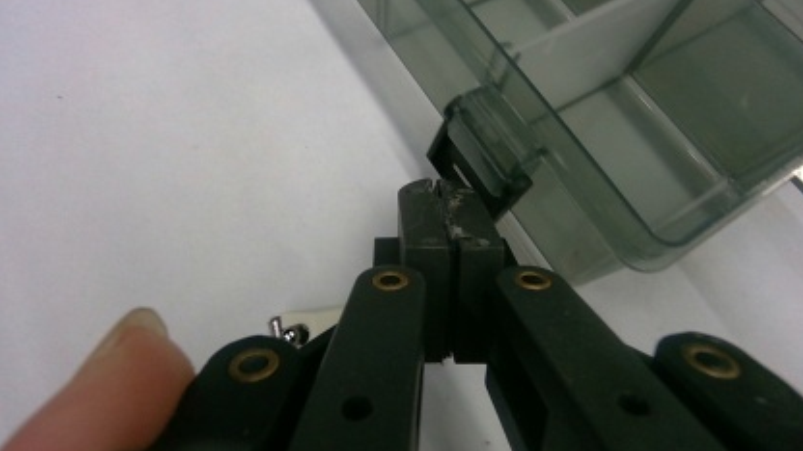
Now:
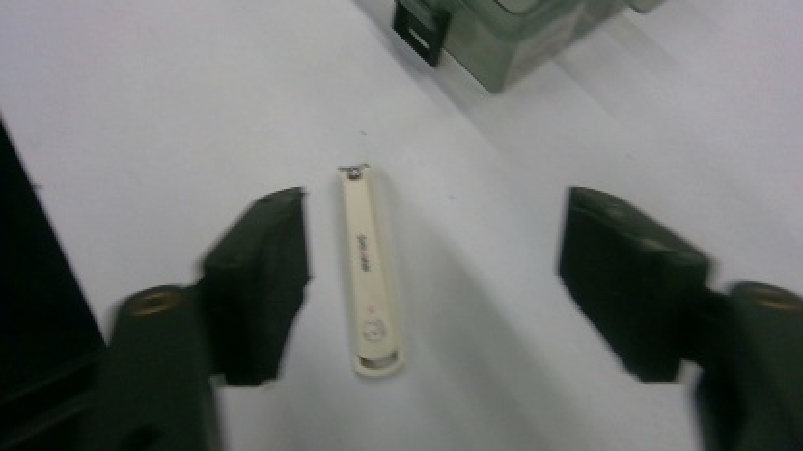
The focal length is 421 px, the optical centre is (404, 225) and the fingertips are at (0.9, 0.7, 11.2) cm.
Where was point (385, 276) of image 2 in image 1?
out of view
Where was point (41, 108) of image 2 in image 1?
out of view
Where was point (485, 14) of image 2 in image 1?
[610, 222]
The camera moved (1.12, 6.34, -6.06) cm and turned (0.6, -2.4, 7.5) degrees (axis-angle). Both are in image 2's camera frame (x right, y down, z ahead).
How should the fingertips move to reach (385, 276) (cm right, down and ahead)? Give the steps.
Match in image 1: out of view, so can't triangulate
Depth ≈ 13.7 cm
Right of the camera = (x − centre x) × depth ÷ focal length = (385 − 404) × 13.7 ÷ 421 = -0.6 cm
Down from the camera = (y − centre y) × depth ÷ focal length = (276 − 225) × 13.7 ÷ 421 = 1.7 cm
From the fingertips = (right, down, depth) − fingertips = (-0.6, 1.7, 13.7) − (0.9, 0.7, 11.2) = (-1.5, 1.0, 2.5) cm
Between the fingers? no
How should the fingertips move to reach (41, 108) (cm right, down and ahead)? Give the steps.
Match in image 1: out of view, so can't triangulate
Depth ≈ 17.2 cm
Right of the camera ≈ -15.0 cm
Down from the camera ≈ -4.8 cm
From the fingertips = (right, down, depth) − fingertips = (-15.0, -4.8, 17.2) − (0.9, 0.7, 11.2) = (-15.9, -5.5, 6.0) cm
Between the fingers? no
